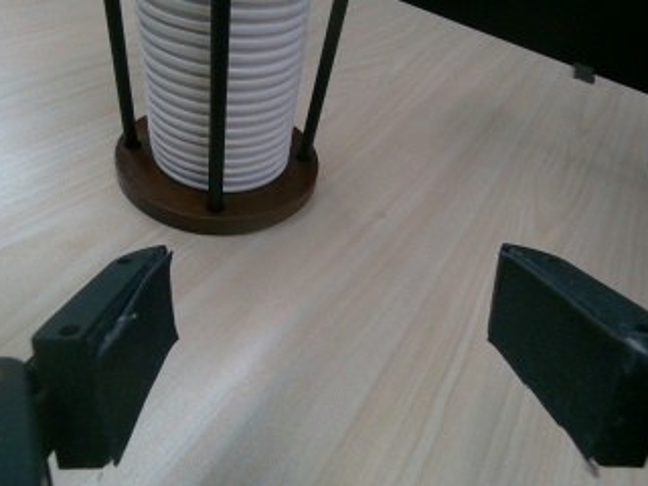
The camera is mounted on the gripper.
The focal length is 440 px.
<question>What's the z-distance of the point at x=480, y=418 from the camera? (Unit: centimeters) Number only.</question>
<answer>17.1</answer>
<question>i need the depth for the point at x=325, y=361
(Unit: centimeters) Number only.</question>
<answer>17.3</answer>
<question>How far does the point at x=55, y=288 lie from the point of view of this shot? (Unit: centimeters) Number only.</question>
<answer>16.7</answer>
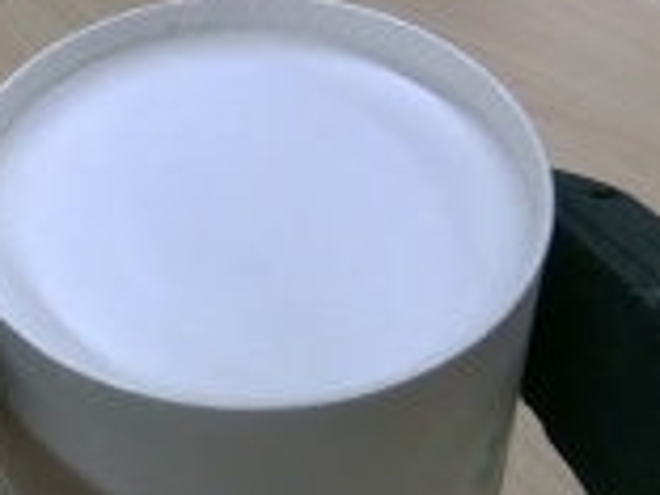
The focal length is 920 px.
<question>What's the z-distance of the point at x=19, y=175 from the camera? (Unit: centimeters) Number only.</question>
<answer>8.2</answer>
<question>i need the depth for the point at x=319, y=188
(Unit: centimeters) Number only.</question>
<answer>8.5</answer>
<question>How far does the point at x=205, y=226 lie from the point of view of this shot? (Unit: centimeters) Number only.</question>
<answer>8.1</answer>
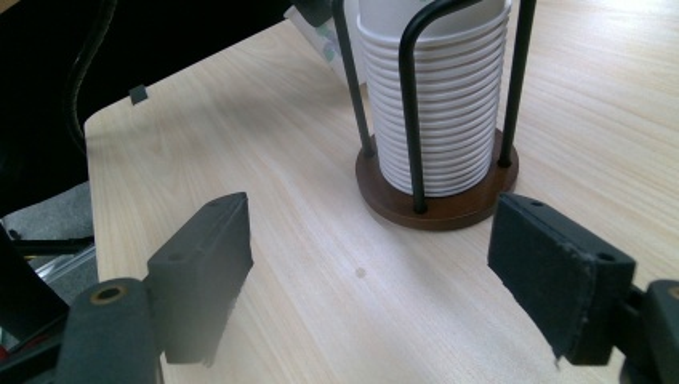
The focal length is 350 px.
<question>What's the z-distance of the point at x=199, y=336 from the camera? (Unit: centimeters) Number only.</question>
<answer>6.9</answer>
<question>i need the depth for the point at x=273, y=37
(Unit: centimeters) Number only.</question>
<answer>47.4</answer>
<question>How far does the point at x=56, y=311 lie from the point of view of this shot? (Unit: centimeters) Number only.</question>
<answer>43.9</answer>
